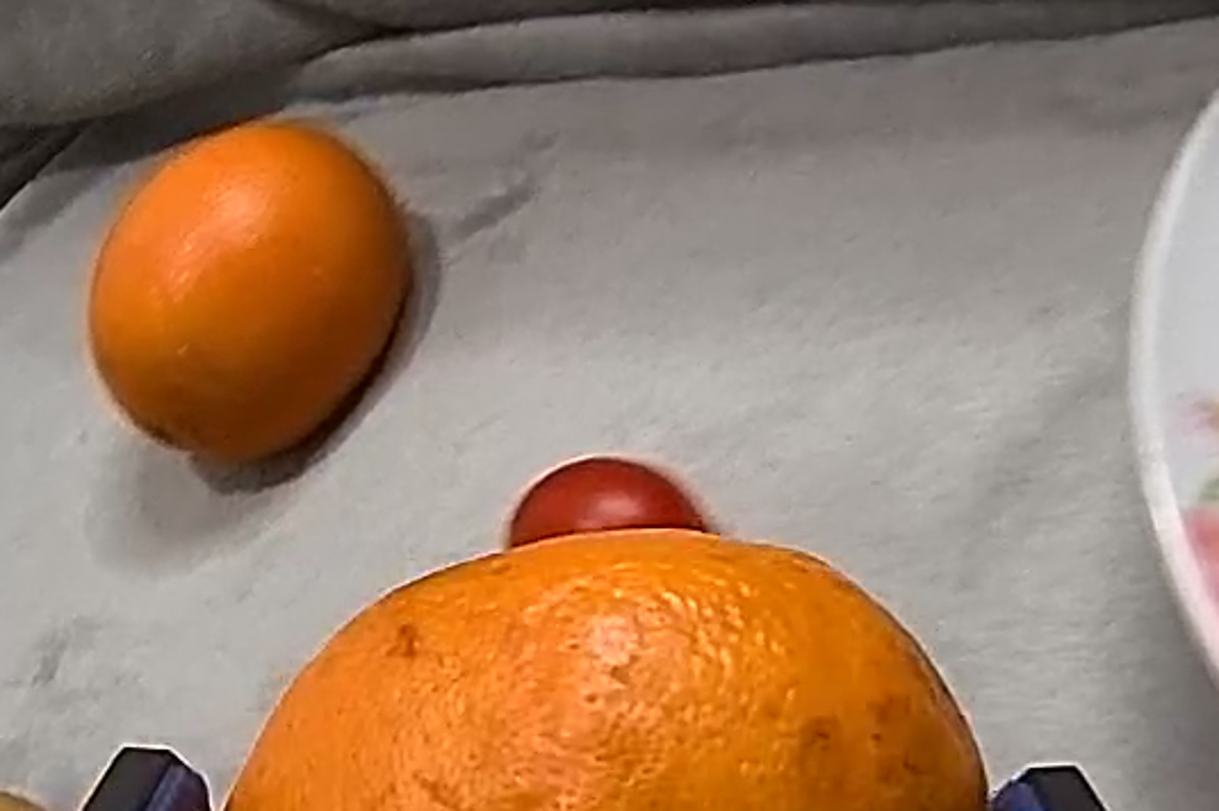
In image coordinates where y increases downward, which object has the bigger y value: the small orange fruit at (251, 285) or the red tomato at (593, 490)?
Answer:
The red tomato.
Suppose I rotate this shot 90° clockwise to make it portrait. Will the small orange fruit at (251, 285) sit higher or lower in the frame than the red tomato at (593, 490)?
Answer:
Higher.
Would it be wrong to deny that the red tomato at (593, 490) is to the right of the small orange fruit at (251, 285), from the camera's perspective?
Answer:
Yes.
